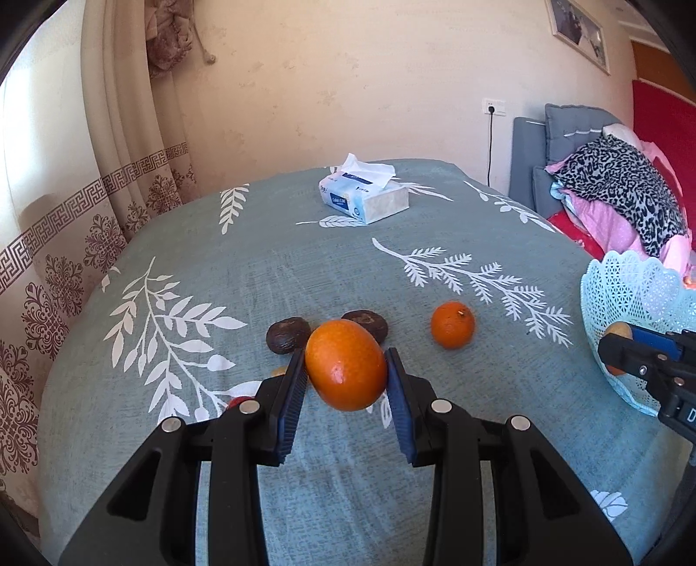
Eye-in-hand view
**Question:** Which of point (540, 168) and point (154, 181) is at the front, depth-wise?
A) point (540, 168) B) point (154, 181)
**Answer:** B) point (154, 181)

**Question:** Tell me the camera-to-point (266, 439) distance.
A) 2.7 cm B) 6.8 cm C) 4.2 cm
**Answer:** B) 6.8 cm

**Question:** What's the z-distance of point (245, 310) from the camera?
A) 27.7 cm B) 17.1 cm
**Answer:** A) 27.7 cm

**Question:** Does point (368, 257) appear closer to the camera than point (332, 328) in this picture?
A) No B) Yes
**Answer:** A) No

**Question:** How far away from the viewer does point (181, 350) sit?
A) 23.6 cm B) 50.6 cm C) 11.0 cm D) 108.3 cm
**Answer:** A) 23.6 cm

